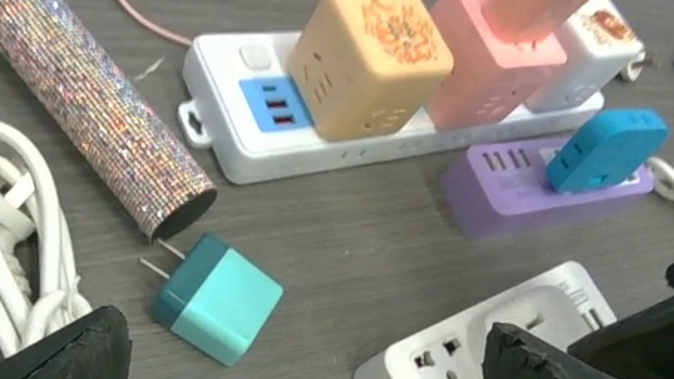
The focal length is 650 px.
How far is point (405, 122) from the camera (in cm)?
35.1
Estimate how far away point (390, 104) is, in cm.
32.1
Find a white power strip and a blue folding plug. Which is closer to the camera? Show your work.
White power strip: pixel (265, 149), depth ≈ 32.0 cm
Blue folding plug: pixel (216, 300), depth ≈ 27.6 cm
Depths: 27.6 < 32.0
Answer: blue folding plug
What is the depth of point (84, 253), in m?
0.287
